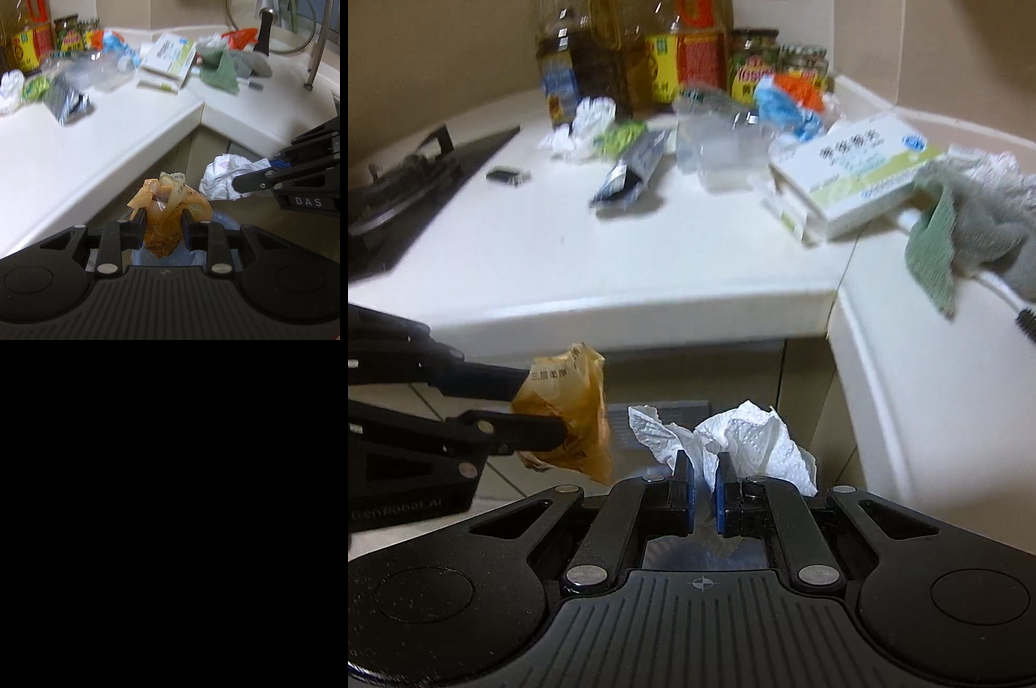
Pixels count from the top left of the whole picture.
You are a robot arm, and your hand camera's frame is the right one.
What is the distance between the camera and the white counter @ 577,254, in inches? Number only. 10.3
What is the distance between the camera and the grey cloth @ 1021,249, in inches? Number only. 7.3
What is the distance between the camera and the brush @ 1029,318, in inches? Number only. 7.0
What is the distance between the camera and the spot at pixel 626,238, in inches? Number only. 10.5
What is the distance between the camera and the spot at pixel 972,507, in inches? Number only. 4.8
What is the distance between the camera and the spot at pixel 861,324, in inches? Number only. 7.6
